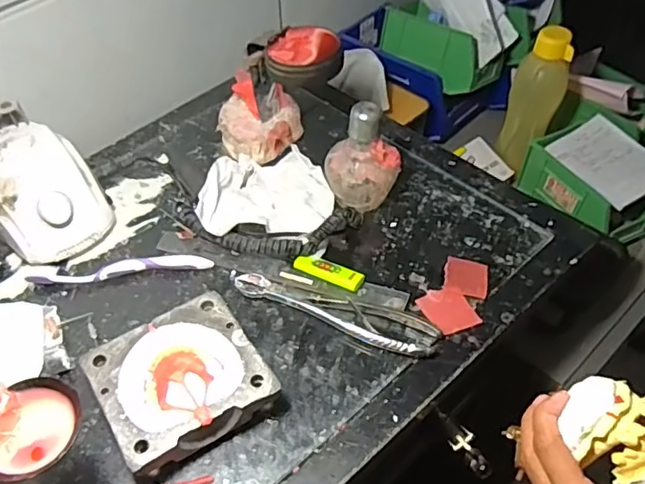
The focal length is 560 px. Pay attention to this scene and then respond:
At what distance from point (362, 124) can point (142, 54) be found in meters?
0.349

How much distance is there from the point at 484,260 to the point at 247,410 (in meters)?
0.284

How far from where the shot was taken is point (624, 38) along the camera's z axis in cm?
184.4

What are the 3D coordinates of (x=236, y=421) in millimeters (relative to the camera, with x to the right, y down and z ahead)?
(-68, 142, 421)

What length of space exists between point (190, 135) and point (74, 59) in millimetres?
151

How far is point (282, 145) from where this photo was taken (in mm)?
664

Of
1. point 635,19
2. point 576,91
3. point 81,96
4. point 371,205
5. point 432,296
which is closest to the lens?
point 432,296

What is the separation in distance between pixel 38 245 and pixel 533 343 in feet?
1.884

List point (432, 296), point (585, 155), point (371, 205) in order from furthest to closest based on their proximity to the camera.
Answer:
point (585, 155) → point (371, 205) → point (432, 296)

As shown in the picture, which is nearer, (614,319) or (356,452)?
(356,452)

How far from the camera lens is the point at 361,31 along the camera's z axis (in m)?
0.982

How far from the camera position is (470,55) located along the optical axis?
0.852 meters

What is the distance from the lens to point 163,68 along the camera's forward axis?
30.53 inches

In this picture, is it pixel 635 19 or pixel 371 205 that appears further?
pixel 635 19

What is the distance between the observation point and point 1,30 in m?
0.570

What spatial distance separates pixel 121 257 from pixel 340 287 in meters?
0.228

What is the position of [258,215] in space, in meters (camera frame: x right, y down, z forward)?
(-0.065, -0.023, 0.560)

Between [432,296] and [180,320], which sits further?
[432,296]

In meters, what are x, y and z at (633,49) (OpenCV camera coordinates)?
(0.930, -0.559, 1.856)

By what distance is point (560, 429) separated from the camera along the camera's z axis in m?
0.328

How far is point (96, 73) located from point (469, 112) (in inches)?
21.98

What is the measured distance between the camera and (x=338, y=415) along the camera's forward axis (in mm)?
451

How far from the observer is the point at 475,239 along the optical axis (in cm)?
58.2
